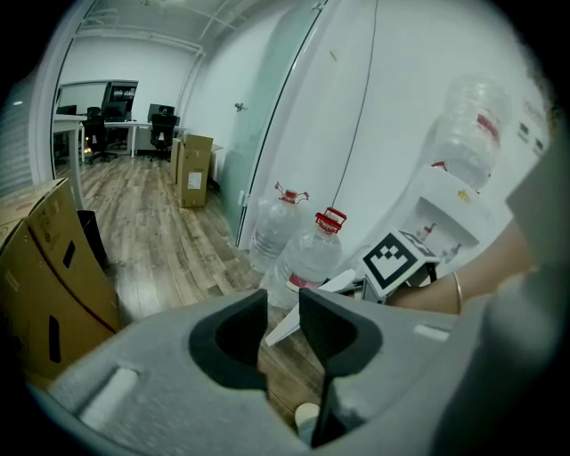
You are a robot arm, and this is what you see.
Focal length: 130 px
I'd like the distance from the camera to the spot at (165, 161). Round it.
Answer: approximately 2.16 m
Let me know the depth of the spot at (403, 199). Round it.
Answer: approximately 0.49 m
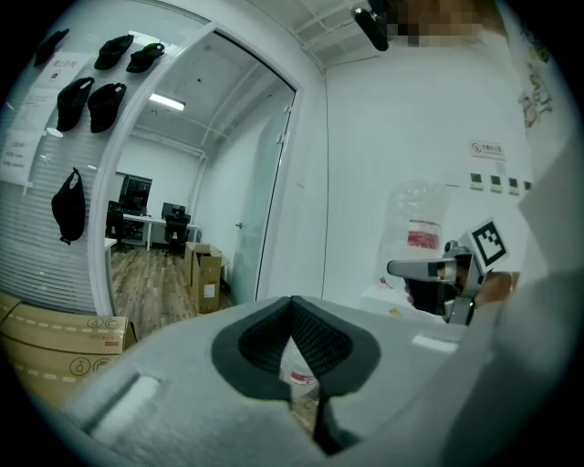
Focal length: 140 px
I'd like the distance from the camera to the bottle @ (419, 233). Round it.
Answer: approximately 0.40 m
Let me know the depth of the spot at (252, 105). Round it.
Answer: approximately 2.23 m
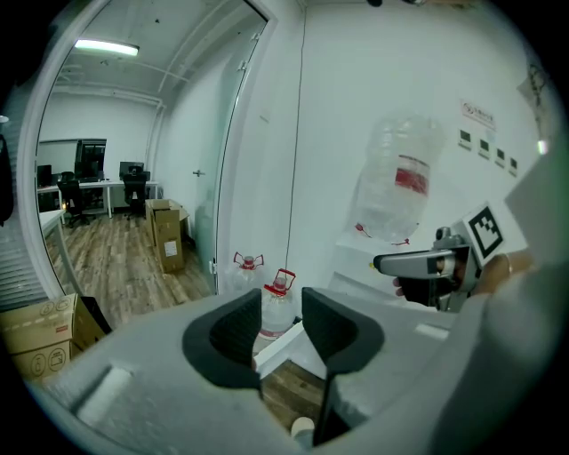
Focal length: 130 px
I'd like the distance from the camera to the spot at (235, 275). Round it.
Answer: approximately 0.80 m
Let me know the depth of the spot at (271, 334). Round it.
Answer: approximately 0.63 m
